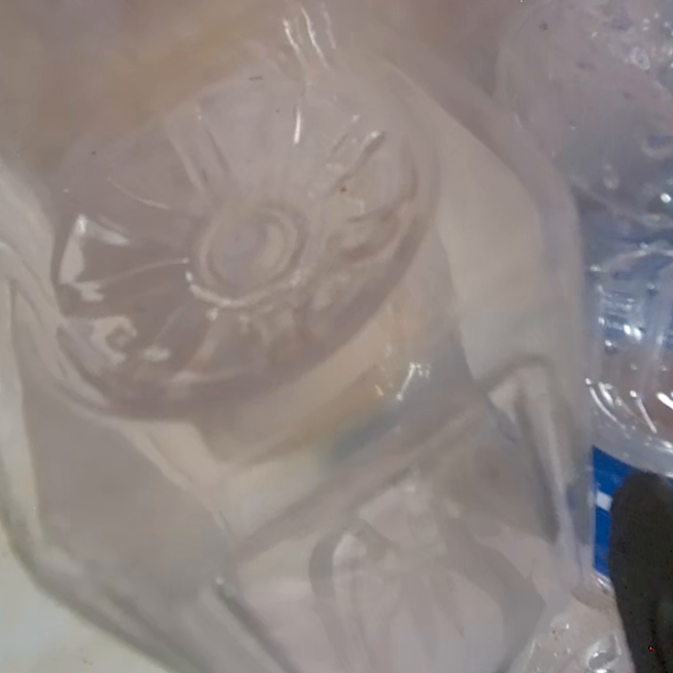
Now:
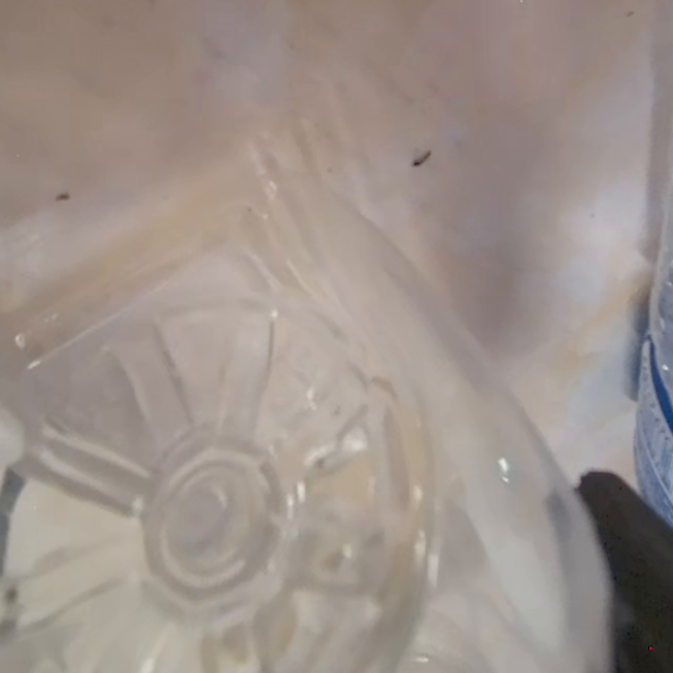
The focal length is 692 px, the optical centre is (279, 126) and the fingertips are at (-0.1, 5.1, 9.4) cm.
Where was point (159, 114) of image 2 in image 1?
[0, 50]
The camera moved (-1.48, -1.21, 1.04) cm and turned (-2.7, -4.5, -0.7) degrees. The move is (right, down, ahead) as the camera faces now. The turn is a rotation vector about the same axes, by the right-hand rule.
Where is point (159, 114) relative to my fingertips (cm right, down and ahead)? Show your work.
In image 1: (0, 50)
Lens distortion: small
Corrected for the turn = (0, 50) rotated by (2.7, 4.5, 0.7) degrees = (61, 16)
Parallax in x = 61 - 159 = -98 px
Pixels from centre = 61 - 279 = -218 px
Depth = (focal length · move right - pixels from centre · move ahead) / parallax = (692 · (-1.48) - (-218) · 1.04) / (-98) = (-1024.16 - (-226.72)) / (-98) = -797.44 / (-98) = 8.1 cm
Right of the camera = (x - centre x) · depth / focal length = (159 - 279) · 8.1 / 692 = -1.4 cm
Down from the camera = (y - centre y) · depth / focal length = (114 - 126) · 8.1 / 692 = -0.1 cm
Offset = (right, down, depth) - fingertips = (-1.4, -0.1, 8.1) - (-0.1, 5.1, 9.4) = (-1.3, -5.2, -1.3) cm
Between the fingers? no
